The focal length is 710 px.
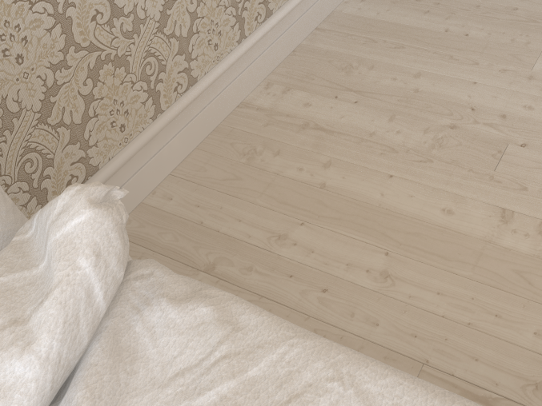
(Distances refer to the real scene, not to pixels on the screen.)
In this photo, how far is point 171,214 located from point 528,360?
82 centimetres

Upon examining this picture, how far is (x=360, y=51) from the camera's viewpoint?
2081 millimetres

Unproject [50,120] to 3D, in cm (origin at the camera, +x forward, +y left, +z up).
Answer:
(137, 43, 16)

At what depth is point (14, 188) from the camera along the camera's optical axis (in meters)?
1.35

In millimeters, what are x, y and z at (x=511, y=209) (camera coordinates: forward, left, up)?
(1553, -529, -14)

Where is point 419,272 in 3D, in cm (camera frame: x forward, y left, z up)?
(145, -30, -14)

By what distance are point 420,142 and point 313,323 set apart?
1.97 feet

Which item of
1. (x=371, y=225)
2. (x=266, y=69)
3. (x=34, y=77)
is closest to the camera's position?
(x=34, y=77)

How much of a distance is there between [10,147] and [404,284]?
807mm

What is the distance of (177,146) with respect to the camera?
1746 millimetres

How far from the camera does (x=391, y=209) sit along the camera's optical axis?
1.59 metres

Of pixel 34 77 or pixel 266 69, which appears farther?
pixel 266 69

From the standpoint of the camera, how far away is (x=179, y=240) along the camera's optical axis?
158 cm

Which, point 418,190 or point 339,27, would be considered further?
point 339,27

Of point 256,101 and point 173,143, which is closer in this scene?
point 173,143

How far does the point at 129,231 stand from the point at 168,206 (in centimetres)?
11

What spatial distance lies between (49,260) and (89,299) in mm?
60

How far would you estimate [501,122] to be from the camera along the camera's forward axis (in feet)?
5.82

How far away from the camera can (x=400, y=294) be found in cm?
142

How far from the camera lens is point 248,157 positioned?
5.81 ft

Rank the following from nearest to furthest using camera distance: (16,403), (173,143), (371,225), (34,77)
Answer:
(16,403) → (34,77) → (371,225) → (173,143)

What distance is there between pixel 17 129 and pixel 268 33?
882mm

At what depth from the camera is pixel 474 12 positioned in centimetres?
218
